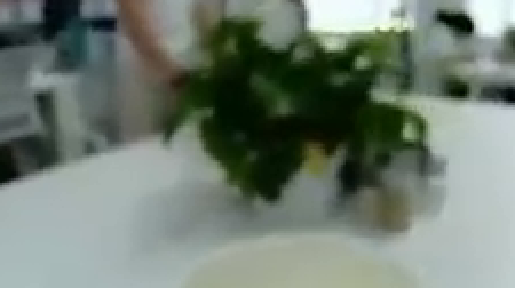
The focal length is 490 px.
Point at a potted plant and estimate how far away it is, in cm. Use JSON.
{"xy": [280, 113], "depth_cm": 60.3}
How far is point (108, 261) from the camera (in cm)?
63.5
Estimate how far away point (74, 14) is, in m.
4.178
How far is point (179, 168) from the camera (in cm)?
104.3
